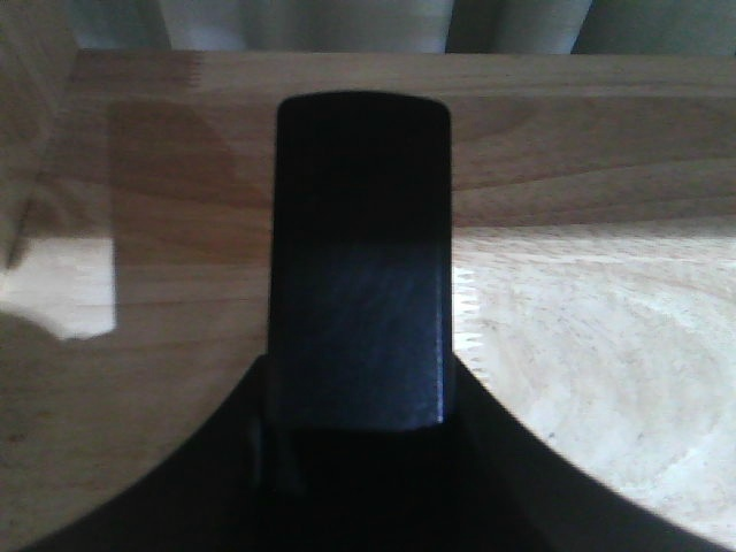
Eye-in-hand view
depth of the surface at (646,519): 7 cm
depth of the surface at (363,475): 9 cm
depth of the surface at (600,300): 19 cm
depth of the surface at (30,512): 13 cm
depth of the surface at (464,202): 20 cm
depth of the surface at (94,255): 19 cm
